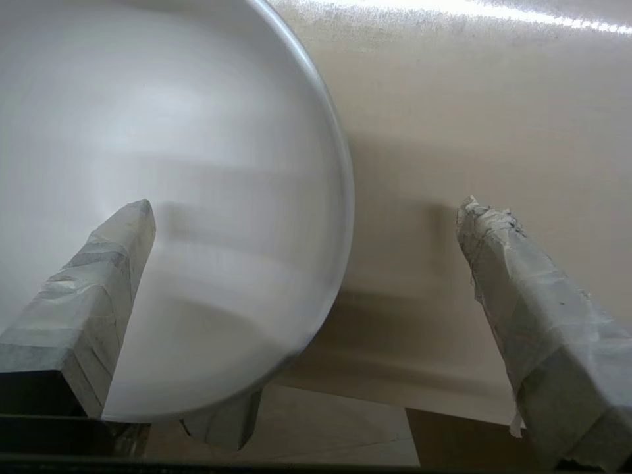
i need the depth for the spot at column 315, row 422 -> Looks like 128.9 cm.
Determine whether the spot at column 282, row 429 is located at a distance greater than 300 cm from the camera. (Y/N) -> N
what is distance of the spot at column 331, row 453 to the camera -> About 131.2 cm.
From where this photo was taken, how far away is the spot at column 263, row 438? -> I'd say 129.9 cm.
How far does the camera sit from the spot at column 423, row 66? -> Depth: 13.5 cm.
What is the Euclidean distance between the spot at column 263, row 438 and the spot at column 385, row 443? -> Close to 37.3 cm.
